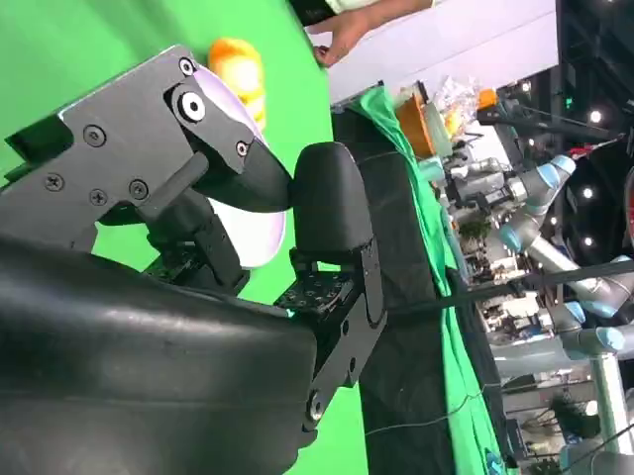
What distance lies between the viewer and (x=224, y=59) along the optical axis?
42.4cm

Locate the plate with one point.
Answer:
(266,236)

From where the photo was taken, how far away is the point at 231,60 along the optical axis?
425 millimetres

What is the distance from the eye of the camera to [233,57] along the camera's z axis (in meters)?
0.43

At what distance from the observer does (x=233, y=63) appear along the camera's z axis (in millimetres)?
426
